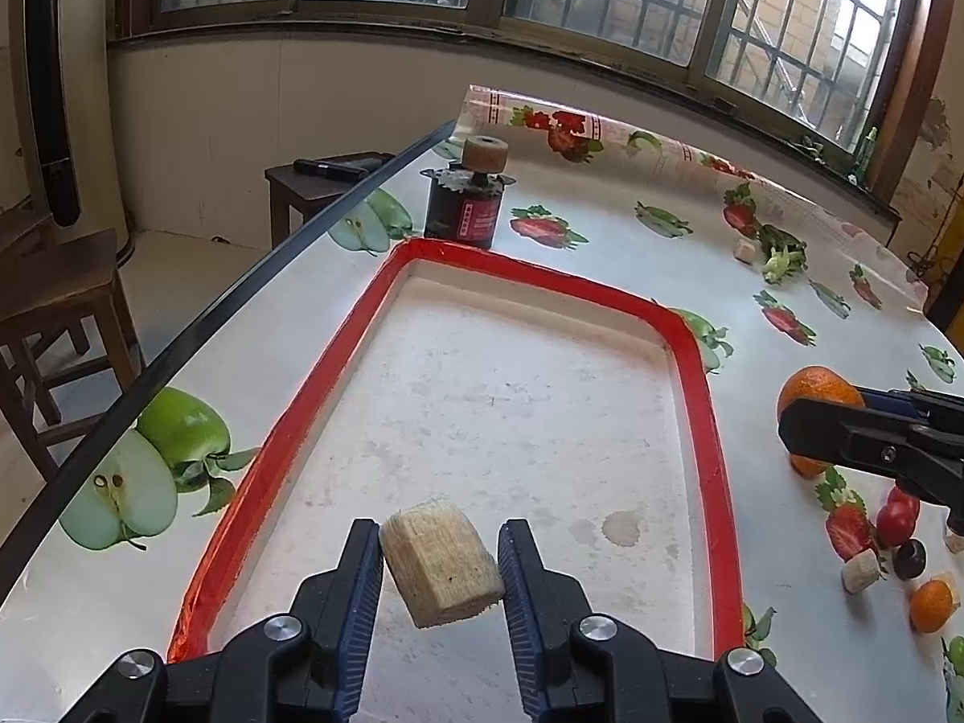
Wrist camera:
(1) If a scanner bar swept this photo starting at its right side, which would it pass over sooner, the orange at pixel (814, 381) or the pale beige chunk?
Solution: the orange
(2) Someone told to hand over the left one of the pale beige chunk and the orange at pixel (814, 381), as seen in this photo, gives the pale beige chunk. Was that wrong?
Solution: no
